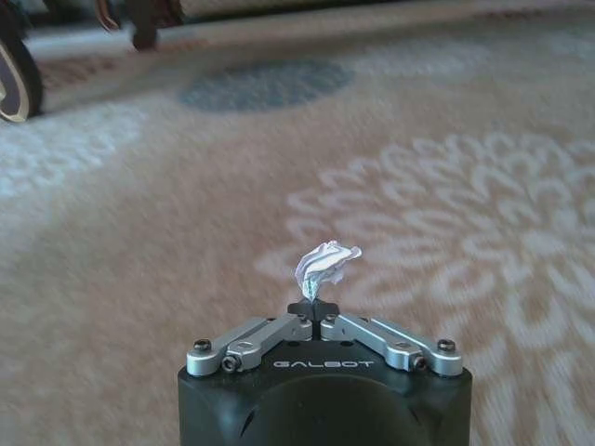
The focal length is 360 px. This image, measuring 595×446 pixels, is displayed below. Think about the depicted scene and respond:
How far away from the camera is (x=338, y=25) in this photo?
1.26 meters

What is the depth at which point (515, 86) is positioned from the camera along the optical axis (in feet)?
1.92

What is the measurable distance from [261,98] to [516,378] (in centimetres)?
59.3

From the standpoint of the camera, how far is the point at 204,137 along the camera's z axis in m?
0.55

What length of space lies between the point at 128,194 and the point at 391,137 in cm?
33.6

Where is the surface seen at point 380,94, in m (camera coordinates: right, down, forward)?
(0.149, -0.225, 0.620)

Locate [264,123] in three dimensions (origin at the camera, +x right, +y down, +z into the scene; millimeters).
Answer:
(-45, -161, 568)

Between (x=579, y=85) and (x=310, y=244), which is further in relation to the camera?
(x=579, y=85)

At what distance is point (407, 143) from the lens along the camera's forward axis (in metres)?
0.46

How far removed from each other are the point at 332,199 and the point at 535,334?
0.683ft

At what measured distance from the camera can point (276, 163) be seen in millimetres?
453

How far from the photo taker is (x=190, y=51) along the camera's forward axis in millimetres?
1150

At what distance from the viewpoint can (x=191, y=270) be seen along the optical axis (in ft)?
1.01

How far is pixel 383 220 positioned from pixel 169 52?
111.5cm

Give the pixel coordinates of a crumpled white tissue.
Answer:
(324, 263)

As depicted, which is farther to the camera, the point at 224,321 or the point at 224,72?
the point at 224,72

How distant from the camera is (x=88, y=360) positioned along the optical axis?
0.24 meters

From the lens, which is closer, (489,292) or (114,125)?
(489,292)
